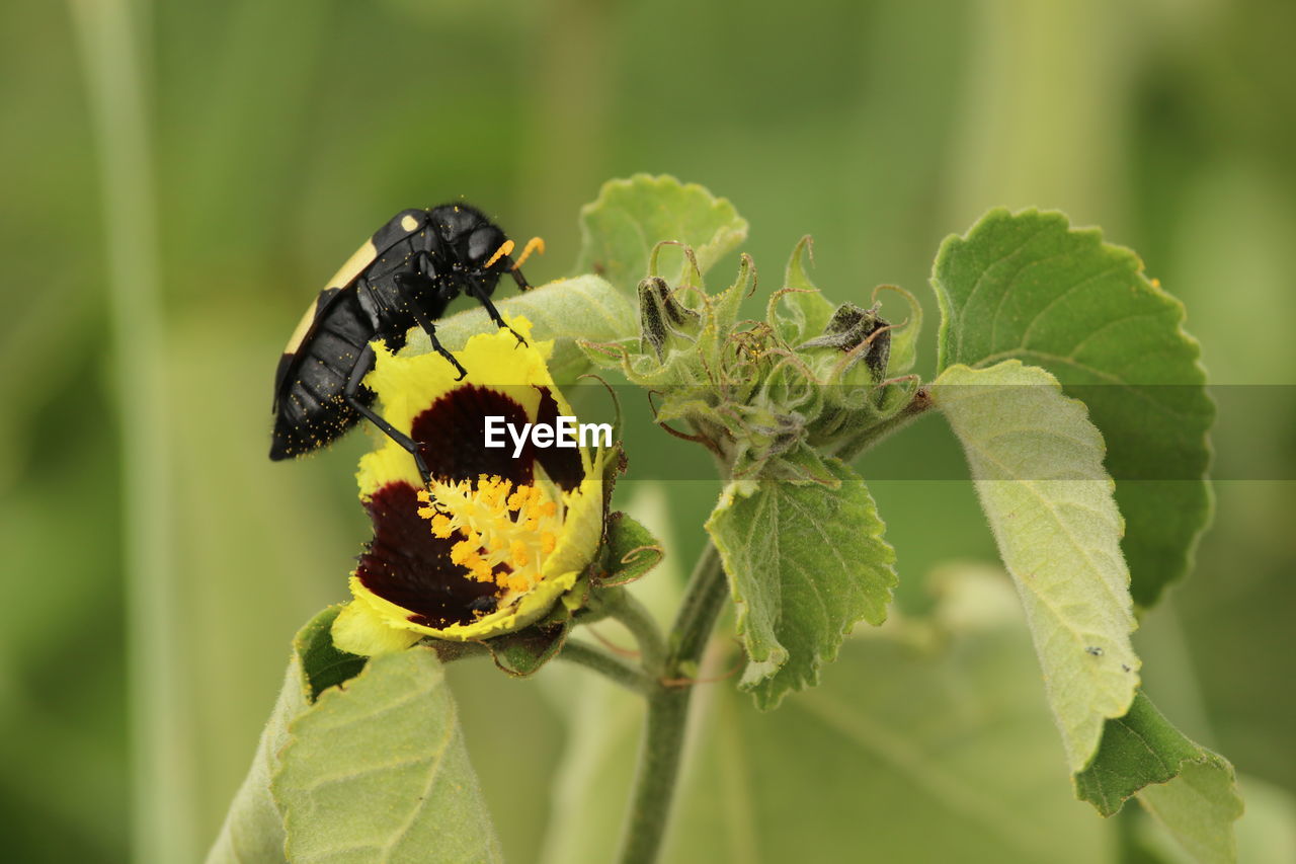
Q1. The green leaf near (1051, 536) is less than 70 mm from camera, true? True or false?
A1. false

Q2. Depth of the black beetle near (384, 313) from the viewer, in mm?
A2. Somewhere near 151 mm.

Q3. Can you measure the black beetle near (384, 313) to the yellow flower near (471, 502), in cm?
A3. Roughly 1.7 cm in a straight line.

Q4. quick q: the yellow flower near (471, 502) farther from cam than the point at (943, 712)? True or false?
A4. false

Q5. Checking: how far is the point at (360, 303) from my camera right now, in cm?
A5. It's roughly 15.2 cm from the lens.

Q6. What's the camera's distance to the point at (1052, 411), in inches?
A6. It's roughly 5.4 in from the lens.

